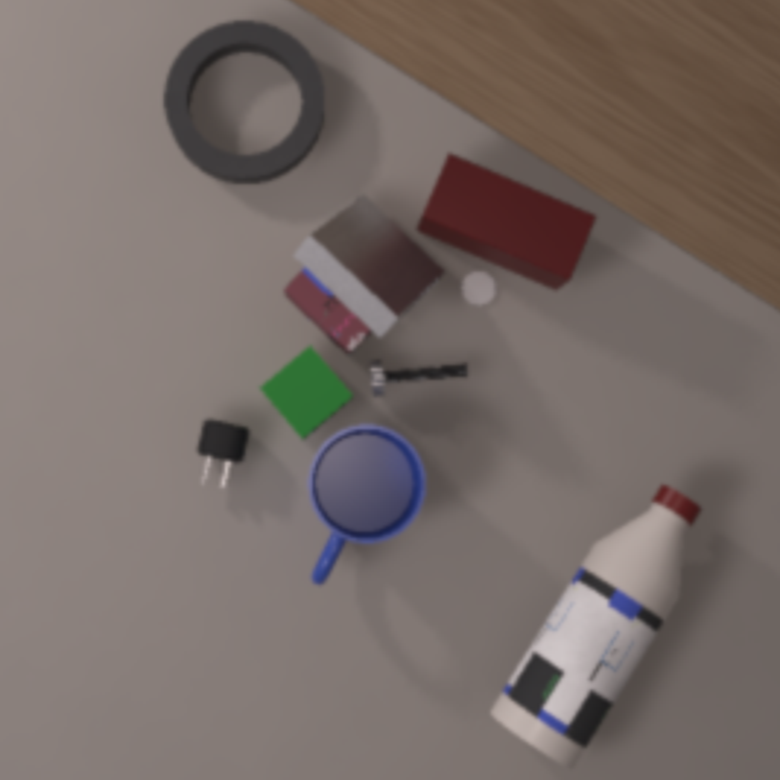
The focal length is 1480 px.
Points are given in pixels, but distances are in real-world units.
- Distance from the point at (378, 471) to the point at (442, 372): 7.8 cm
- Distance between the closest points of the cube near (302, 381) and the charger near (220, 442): 2.2 cm
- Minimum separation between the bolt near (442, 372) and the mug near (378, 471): 2.2 cm
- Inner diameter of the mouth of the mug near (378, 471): 6.8 cm
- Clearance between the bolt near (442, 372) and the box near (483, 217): 7.0 cm
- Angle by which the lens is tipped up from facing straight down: 4 degrees
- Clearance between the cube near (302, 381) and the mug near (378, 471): 1.1 cm
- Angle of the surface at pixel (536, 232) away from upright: 90 degrees
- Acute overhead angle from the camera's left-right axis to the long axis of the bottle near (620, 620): 57 degrees
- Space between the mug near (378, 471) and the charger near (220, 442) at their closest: 4.5 cm
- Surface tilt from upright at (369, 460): 90 degrees
